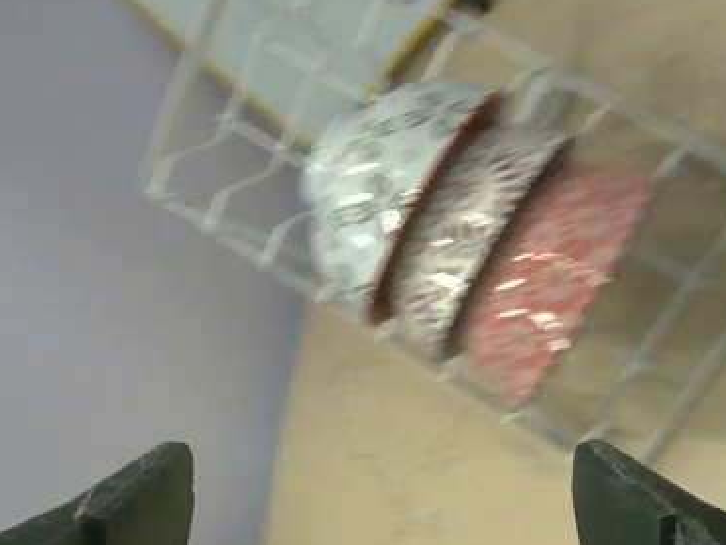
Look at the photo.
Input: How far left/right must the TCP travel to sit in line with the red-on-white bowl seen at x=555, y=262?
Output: right 64 millimeters
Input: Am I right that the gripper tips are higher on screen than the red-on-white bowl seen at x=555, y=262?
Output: no
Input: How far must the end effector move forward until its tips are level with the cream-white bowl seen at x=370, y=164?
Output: ~170 millimeters
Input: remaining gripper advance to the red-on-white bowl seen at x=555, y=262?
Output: ~130 millimeters
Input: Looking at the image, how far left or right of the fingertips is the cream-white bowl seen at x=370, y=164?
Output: left 5 millimeters
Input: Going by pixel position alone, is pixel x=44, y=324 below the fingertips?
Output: no
